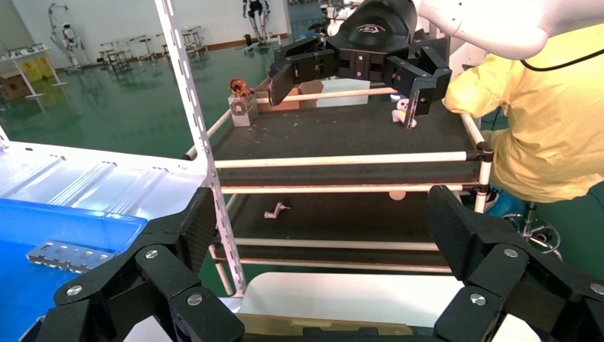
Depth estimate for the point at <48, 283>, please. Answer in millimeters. 441 mm
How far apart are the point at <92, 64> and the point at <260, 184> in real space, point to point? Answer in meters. 6.168 m
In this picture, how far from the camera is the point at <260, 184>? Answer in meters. 1.222 m
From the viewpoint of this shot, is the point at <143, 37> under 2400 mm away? no
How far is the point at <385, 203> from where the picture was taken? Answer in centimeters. 157.1 cm
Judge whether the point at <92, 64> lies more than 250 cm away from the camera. yes
